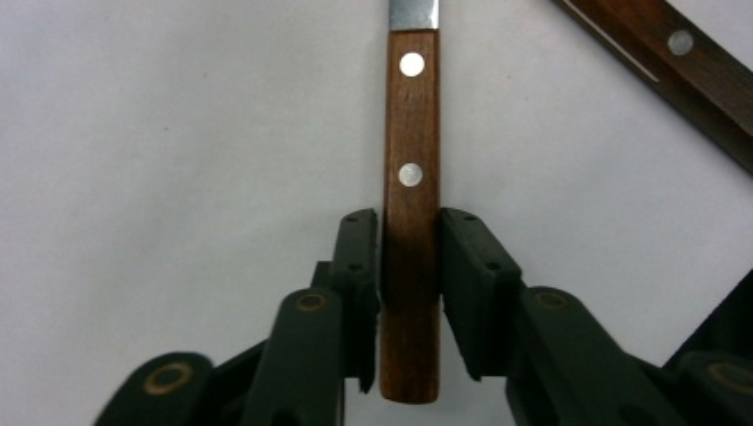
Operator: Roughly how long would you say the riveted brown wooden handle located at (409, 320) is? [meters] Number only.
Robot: 0.087
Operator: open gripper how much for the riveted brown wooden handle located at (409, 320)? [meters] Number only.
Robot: 0.013
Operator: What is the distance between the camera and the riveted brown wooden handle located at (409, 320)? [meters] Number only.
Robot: 0.091
